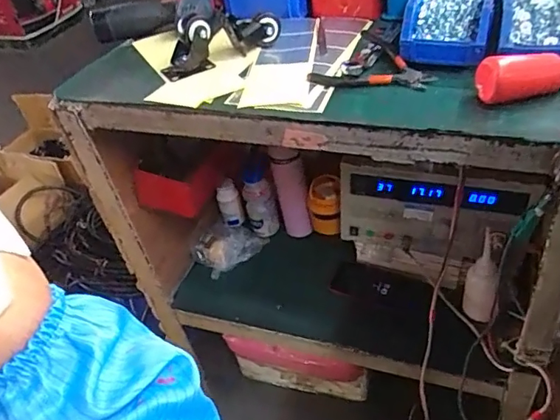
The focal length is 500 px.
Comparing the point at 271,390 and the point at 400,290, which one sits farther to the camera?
the point at 271,390

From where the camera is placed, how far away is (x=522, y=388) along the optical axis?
75.8cm

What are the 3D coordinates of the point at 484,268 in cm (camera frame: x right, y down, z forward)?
(34.1, 9.7, 83.4)

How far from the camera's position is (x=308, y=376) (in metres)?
1.111

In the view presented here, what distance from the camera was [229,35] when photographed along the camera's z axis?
2.444 ft

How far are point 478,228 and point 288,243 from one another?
394 mm

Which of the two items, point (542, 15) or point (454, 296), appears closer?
point (542, 15)

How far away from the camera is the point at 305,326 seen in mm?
890

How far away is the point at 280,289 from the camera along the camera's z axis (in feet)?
3.206

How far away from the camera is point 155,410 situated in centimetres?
24.4

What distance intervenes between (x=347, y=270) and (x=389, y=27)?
449 mm

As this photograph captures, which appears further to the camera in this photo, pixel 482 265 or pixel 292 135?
pixel 482 265

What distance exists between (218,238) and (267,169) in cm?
17.9

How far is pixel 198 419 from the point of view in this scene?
0.282 meters

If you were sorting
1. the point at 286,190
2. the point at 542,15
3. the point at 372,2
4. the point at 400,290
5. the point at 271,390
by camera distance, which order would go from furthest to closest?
the point at 271,390 → the point at 286,190 → the point at 400,290 → the point at 372,2 → the point at 542,15

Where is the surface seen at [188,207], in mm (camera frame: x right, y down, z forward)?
(-154, -5, 846)

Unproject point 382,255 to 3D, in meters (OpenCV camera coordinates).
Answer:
(0.196, 0.088, 0.960)

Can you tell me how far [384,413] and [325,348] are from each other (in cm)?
34.9

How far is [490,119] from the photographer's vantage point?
0.538 m

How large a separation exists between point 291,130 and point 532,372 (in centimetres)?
49.3

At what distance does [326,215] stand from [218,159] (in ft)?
0.907

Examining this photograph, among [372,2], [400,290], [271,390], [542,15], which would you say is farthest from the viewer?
[271,390]

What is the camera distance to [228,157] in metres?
1.081
